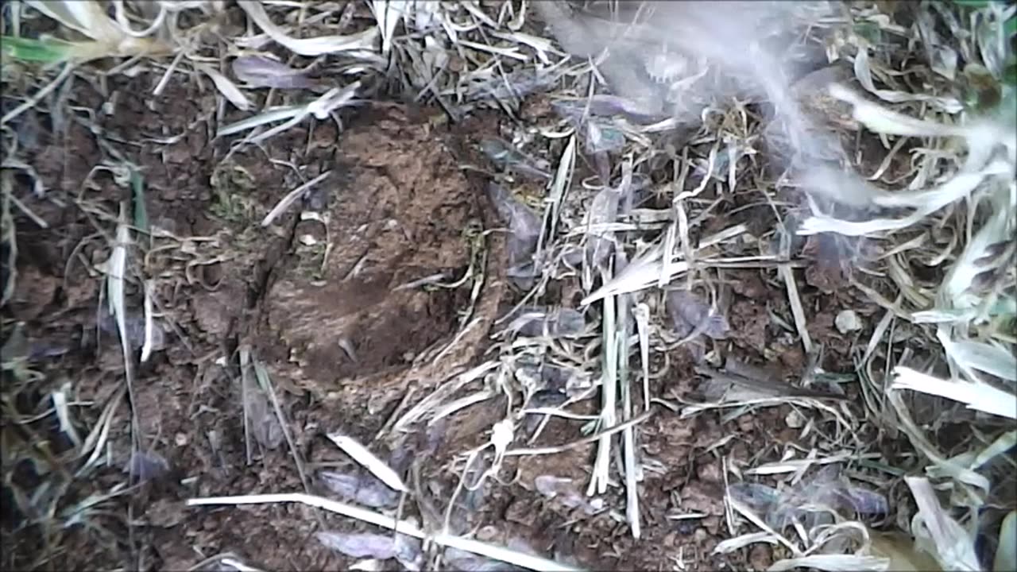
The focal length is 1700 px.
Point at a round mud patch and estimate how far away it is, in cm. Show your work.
Location: (374, 259)
Edge pixels: (315, 383), (429, 126)
Size in pixels = √((429 - 315)² + (383 - 126)²) = 281 px
Physical size ≈ 5.0 cm
Distance = focal length · physical size / size in pixels = 1700 · 5.0 / 281 = 30.2 cm
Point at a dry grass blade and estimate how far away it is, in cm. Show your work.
Location: (369, 461)
Edge pixels: (330, 433), (407, 491)
Size in pixels = √((407 - 330)² + (491 - 433)²) = 96 px
Physical size ≈ 1.7 cm
Distance = focal length · physical size / size in pixels = 1700 · 1.7 / 96 = 30.1 cm
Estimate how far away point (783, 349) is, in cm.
30.5
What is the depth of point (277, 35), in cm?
29.4
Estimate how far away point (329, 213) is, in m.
0.300
